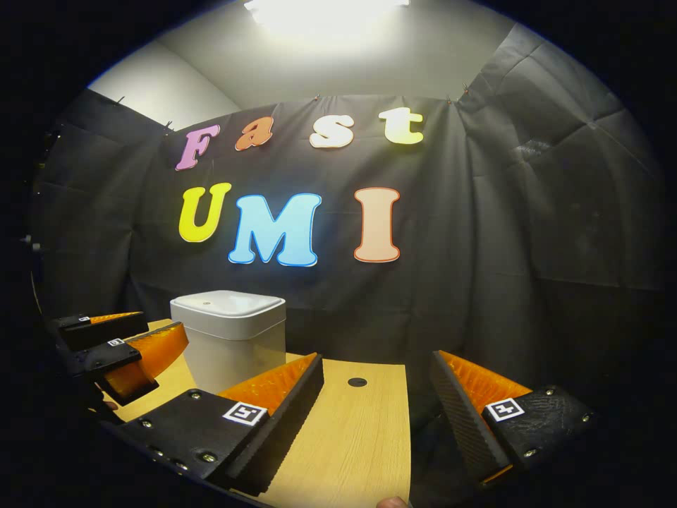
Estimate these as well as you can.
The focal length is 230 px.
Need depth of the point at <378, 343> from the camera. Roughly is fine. about 76cm
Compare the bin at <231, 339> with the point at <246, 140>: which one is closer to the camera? the bin at <231, 339>
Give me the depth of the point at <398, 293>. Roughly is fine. about 76cm
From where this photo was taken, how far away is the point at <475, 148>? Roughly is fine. about 67cm
